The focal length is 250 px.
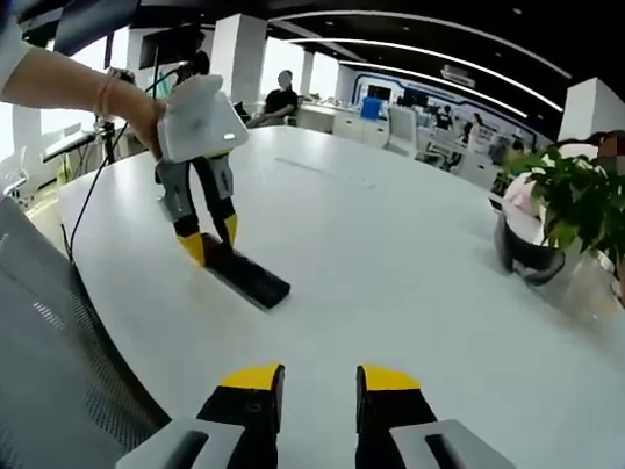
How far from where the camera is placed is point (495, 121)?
152.56 inches

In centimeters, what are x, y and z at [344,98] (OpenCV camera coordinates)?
(77.0, -337.4, 534.5)

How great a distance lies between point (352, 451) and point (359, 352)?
0.316 feet

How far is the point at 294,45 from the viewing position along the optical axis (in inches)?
162.22

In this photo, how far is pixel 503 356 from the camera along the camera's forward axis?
0.202 metres

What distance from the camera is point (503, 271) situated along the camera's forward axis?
35.5cm

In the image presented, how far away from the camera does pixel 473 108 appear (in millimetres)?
4065

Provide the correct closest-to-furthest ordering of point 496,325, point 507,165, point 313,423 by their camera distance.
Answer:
point 313,423 < point 496,325 < point 507,165

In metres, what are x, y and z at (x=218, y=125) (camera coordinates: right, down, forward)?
(-0.079, -0.093, 0.183)

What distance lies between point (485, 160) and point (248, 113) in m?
3.184

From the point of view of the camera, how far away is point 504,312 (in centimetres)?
26.5

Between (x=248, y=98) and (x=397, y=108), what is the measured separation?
2.880m

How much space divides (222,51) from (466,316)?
457.7cm

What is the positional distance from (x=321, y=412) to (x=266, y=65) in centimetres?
518.1

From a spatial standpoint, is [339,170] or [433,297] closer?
[433,297]

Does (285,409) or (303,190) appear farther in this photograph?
(303,190)

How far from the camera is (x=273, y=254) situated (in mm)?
318

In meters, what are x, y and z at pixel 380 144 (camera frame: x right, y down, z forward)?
(0.734, -0.988, 2.480)

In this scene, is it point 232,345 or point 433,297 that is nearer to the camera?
point 232,345

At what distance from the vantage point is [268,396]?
0.239 feet

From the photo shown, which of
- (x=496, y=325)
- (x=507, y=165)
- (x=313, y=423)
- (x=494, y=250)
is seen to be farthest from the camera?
(x=507, y=165)

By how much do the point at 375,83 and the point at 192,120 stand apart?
6181mm

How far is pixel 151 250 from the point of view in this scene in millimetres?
288
